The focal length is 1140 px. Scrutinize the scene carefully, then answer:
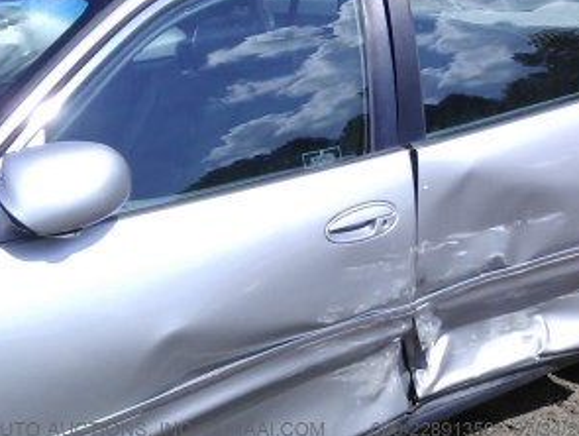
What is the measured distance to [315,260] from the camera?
2.86 meters

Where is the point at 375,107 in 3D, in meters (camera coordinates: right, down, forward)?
(0.24, -0.30, 3.09)

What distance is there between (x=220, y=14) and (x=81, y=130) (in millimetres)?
526

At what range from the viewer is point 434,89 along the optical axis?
3.21 metres

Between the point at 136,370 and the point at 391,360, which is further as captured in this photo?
the point at 391,360

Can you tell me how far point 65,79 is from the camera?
8.73 ft

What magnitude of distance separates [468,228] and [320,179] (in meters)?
0.51

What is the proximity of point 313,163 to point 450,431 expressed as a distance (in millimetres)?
1289

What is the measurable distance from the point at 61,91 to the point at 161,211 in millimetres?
357

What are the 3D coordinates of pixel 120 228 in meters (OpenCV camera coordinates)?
(-0.38, 0.02, 2.60)

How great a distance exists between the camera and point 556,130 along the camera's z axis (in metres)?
3.39

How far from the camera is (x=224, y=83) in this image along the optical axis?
115 inches

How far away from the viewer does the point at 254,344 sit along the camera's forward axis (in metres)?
2.79

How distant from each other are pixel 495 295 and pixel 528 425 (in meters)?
0.75

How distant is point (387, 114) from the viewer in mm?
3097

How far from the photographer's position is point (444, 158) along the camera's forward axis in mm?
3127

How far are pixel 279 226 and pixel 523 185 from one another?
0.86m

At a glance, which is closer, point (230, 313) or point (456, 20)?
point (230, 313)

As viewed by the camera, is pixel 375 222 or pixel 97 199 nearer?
pixel 97 199

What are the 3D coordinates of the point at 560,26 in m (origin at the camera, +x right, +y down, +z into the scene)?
(0.87, -0.61, 3.60)

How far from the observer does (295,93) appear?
3.01 metres
